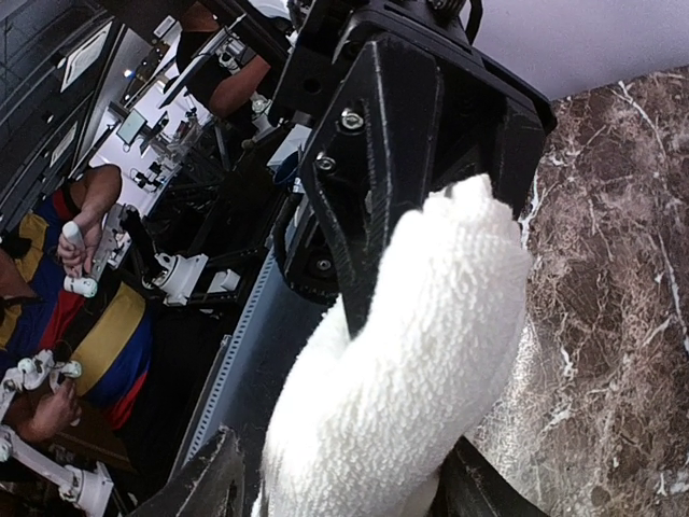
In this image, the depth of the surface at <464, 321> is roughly 5.8 centimeters.
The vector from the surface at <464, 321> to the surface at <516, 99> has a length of 8.1 centimeters.
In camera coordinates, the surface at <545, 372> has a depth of 28.3 centimeters.
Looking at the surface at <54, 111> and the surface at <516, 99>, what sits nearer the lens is the surface at <516, 99>.
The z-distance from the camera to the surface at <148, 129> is 301.0 centimeters.
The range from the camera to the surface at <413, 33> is 9.1 centimeters.
